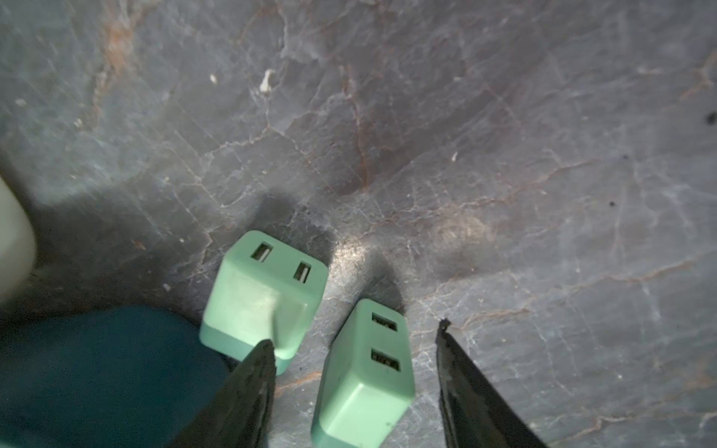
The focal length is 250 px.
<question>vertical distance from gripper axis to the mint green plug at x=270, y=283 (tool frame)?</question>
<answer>up 27 millimeters</answer>
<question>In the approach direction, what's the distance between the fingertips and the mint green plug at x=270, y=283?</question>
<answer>~10 millimeters</answer>
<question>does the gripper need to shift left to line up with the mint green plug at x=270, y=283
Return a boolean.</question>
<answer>true</answer>
